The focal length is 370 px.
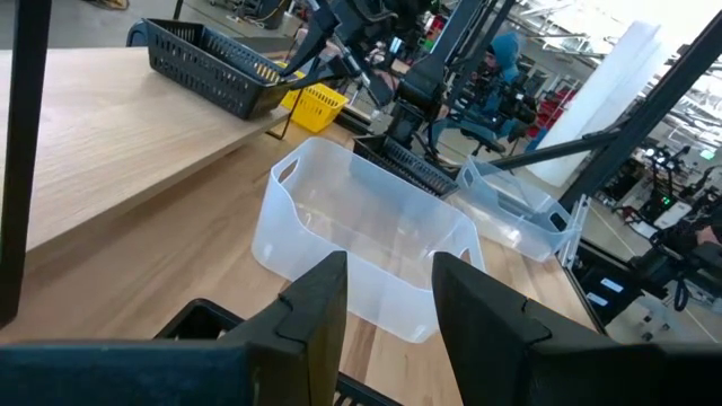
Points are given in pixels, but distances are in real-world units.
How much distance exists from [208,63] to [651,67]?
4000mm

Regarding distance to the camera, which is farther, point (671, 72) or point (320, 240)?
point (671, 72)

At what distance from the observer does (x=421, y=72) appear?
65.6 cm

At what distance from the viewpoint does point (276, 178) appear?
0.305 m

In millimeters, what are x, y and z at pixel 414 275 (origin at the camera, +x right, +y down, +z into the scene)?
(57, 77, 408)

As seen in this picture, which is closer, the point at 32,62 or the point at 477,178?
the point at 32,62

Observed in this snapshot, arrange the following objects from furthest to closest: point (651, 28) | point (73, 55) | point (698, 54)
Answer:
point (651, 28), point (698, 54), point (73, 55)

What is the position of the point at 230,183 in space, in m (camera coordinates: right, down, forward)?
(-0.143, -0.025, 0.391)

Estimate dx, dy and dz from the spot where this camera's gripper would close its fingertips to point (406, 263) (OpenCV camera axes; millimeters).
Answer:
(39, 46, 311)

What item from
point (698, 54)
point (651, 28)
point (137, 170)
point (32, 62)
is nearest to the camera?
point (32, 62)

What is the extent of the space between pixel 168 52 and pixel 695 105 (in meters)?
4.624

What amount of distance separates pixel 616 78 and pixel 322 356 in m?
4.155

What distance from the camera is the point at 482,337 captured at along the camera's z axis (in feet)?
0.243

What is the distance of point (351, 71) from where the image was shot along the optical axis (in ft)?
1.508

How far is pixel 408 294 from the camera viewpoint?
0.958ft

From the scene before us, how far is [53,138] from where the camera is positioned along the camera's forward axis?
0.857 ft

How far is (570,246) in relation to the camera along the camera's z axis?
26.81 inches

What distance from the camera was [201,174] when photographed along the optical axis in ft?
1.250

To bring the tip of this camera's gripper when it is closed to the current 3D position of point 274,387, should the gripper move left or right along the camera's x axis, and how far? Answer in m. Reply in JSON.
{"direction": "left", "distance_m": 0.020}

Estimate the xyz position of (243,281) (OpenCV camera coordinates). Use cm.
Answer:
(-9.6, 6.0, 29.0)

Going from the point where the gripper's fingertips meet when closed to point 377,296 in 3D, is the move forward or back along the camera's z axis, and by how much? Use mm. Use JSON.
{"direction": "forward", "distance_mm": 191}

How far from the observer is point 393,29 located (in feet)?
1.438

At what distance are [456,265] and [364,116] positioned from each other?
74.2 cm

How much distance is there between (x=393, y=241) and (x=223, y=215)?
19.7 cm

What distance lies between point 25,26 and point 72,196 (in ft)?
0.420

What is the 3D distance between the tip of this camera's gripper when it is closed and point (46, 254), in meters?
0.206
